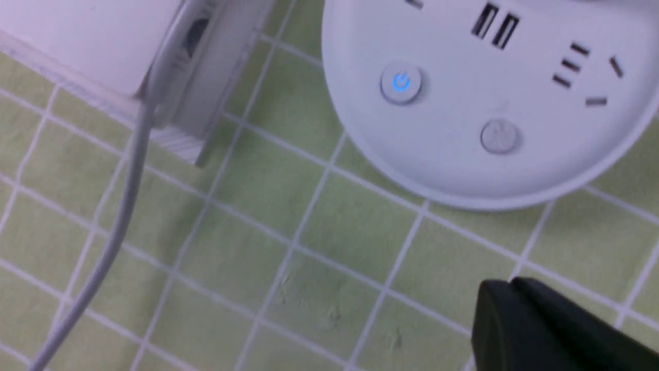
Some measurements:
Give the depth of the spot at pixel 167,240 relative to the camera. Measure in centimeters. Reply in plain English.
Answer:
I'd say 22.8 cm.
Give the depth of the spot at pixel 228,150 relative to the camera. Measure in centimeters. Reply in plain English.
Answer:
I'd say 22.4 cm.
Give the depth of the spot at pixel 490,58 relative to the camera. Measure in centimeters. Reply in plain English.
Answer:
I'd say 18.0 cm.
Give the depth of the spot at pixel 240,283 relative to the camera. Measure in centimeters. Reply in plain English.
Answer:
I'd say 22.4 cm.
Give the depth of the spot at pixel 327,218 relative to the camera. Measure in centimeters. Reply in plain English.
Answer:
I'd say 21.9 cm.
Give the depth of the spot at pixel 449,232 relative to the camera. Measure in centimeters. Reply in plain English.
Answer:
I'd say 21.2 cm.
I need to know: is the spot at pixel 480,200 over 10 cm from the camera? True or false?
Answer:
True.
